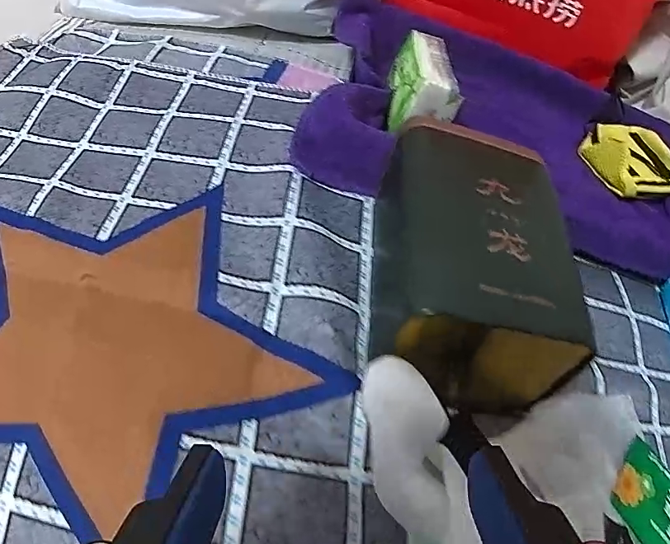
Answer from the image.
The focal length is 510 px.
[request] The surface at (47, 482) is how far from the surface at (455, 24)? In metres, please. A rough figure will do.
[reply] I'd say 0.44 m.
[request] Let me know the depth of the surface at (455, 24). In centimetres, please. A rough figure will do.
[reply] It's roughly 40 cm from the lens.
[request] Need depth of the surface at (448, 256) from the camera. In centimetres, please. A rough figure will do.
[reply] Depth: 18 cm.
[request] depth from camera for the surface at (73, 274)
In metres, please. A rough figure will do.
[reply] Around 0.21 m.
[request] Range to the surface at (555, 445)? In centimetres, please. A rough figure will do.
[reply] It's 19 cm away.
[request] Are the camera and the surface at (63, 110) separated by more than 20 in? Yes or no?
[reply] No.
